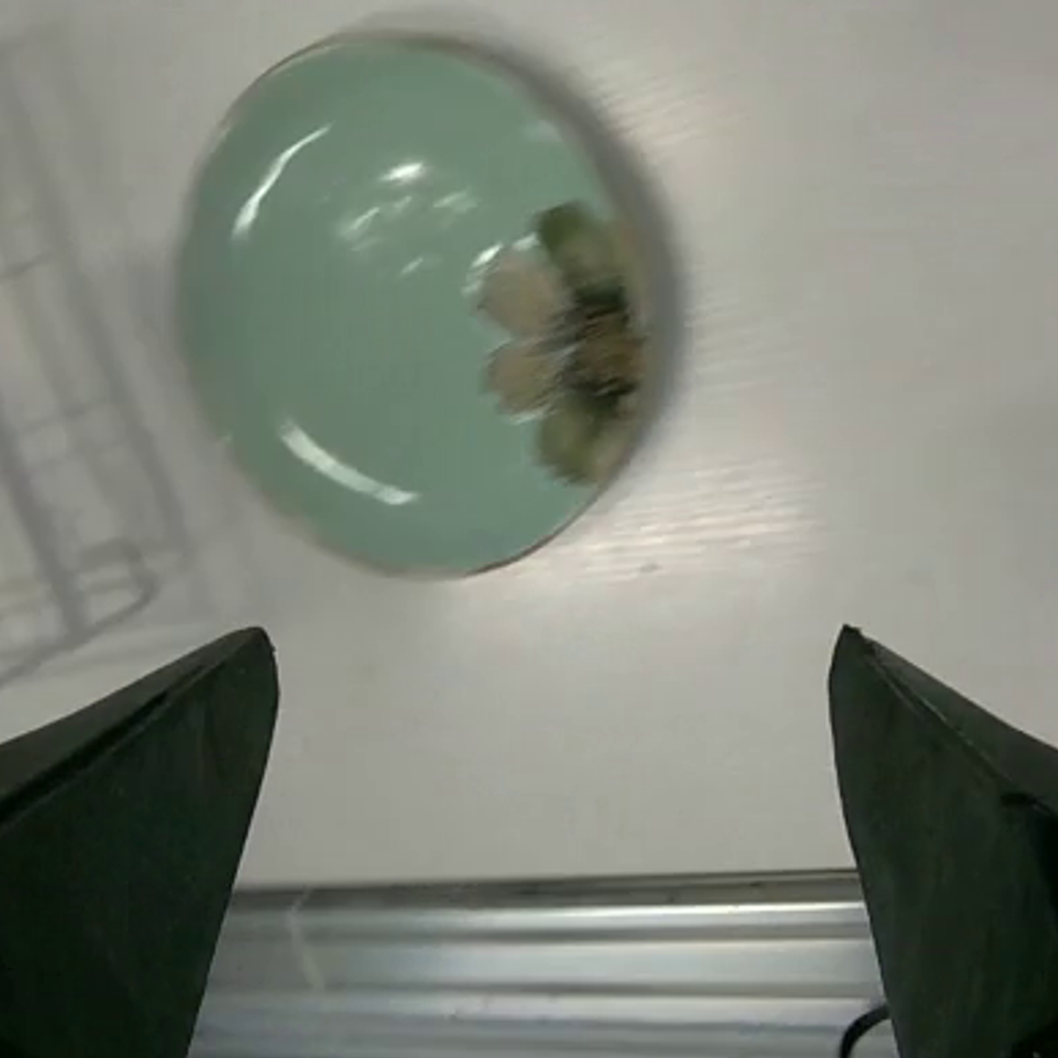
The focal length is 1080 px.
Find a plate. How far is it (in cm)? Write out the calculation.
Location: (415, 301)
Opposite edges: (233, 106), (610, 484)
Span in pixels = sqrt((610 - 233)**2 + (484 - 106)**2) = 534 px
True span ~ 19.9 cm
Depth = focal length * true span / span in pixels = 1080 * 19.9 / 534 = 40.2 cm
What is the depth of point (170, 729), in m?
0.113
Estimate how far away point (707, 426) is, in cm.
39.3
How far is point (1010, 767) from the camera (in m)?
0.096
